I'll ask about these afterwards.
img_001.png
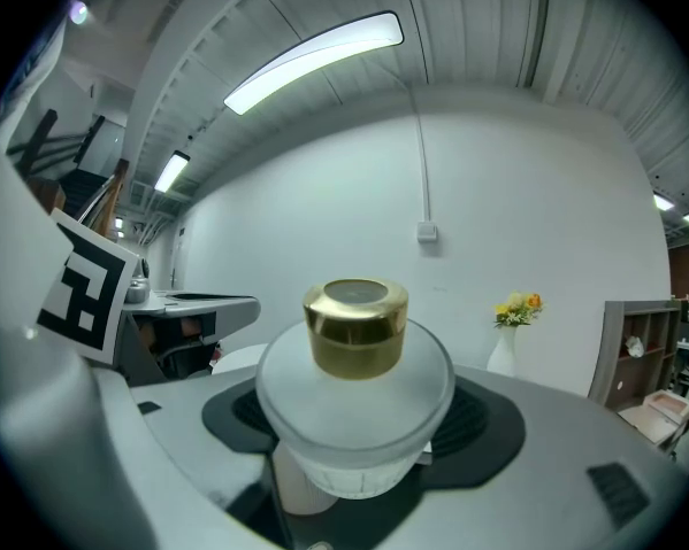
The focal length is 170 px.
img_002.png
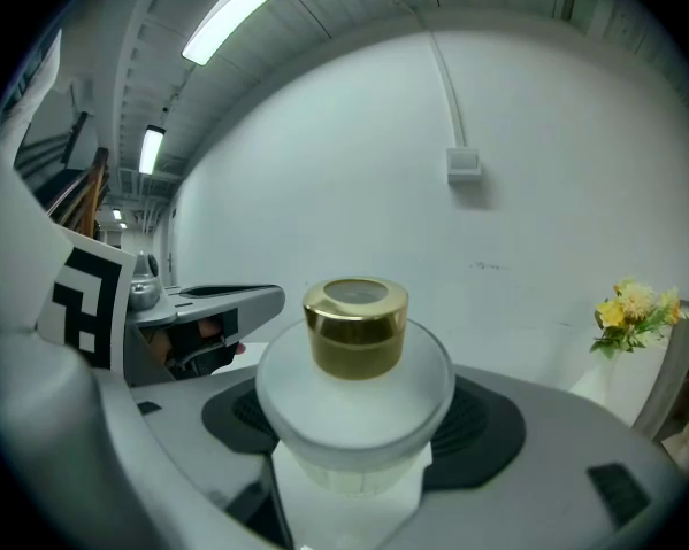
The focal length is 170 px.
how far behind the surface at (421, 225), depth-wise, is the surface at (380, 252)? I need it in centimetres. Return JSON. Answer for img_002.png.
{"answer_cm": 6.7}
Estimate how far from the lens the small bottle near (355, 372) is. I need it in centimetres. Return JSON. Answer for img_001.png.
{"answer_cm": 6.8}
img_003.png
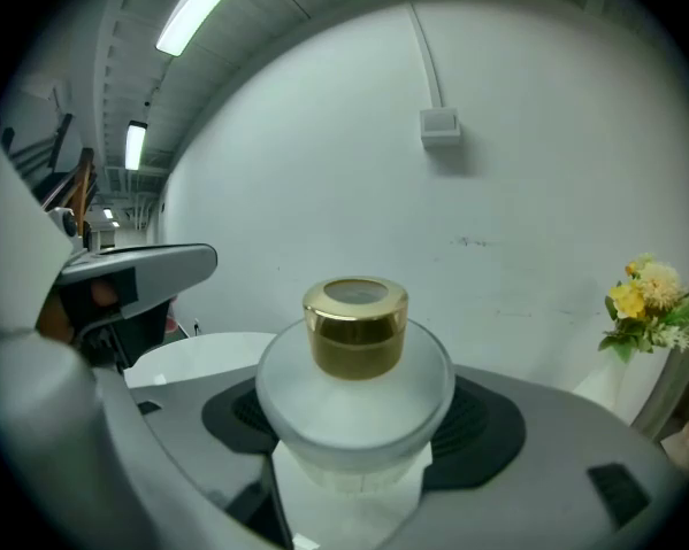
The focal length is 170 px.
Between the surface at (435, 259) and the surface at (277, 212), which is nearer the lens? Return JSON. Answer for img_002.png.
{"answer": "surface at (435, 259)"}
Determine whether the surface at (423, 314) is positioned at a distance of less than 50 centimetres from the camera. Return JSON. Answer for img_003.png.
{"answer": true}
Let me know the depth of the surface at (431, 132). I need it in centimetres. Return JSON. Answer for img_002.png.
{"answer_cm": 37.6}
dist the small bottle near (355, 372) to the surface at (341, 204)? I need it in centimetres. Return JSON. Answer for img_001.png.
{"answer_cm": 100.1}
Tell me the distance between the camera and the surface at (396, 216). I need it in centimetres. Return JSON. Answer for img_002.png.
{"answer_cm": 45.9}
